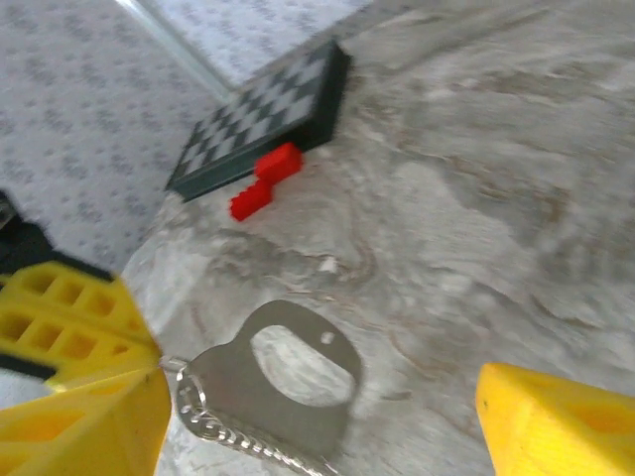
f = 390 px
Input: So the gripper opens to 2 cm. Is the red block at (276, 166) too wide for it? Answer yes or no.
Output: yes
Input: In the camera's frame, what displacement brings the red block at (276, 166) to where the chessboard at (292, 104) is? Give left/right, up/down and forward/back. (Unit: cm) Use signs: + is right and down and forward.
Output: 1.9, -9.2, 3.1
